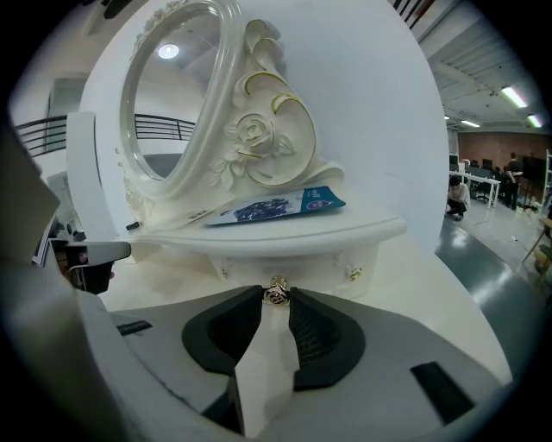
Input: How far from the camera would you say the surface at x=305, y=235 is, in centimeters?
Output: 8.7 cm
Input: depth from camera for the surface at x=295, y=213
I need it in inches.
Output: 4.2 in
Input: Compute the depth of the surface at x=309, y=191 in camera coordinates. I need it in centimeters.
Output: 16.2 cm
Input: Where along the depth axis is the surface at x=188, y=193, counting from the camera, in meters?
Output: 0.242 m
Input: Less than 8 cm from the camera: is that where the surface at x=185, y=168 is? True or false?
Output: False
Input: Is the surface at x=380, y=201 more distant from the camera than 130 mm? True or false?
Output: True
